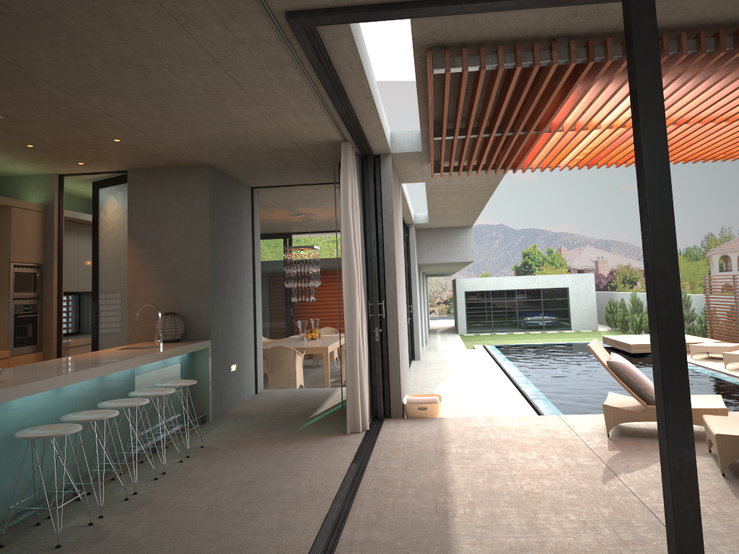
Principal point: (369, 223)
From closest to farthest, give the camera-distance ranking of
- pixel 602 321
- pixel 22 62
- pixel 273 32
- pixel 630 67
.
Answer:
1. pixel 630 67
2. pixel 273 32
3. pixel 22 62
4. pixel 602 321

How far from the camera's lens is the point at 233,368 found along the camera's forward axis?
803 cm

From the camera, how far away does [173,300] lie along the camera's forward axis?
7.41 meters

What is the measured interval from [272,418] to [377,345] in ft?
4.91

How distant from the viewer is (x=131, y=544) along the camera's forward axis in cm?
367

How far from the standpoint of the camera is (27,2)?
3.30 m

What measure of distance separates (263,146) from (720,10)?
4.37 metres

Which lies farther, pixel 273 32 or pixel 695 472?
pixel 273 32

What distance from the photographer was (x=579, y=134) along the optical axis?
6.20m

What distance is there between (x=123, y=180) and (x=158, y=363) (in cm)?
269

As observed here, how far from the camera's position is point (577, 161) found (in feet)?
24.0

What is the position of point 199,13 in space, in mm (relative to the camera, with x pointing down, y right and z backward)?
(-1156, -934, -3505)

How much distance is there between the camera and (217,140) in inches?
252

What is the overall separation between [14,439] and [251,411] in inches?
148

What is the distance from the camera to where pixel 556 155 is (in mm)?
6853

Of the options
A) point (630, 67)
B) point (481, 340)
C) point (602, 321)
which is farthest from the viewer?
point (602, 321)

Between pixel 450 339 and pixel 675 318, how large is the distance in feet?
85.9

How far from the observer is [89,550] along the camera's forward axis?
3599mm

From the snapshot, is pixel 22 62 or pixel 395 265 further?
pixel 395 265

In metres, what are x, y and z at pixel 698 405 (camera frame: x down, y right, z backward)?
(1.63, 2.94, -5.70)

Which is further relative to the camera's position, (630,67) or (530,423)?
(530,423)

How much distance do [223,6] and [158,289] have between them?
4761 millimetres

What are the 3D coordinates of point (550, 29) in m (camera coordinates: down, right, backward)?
(-1.19, 1.11, -3.92)
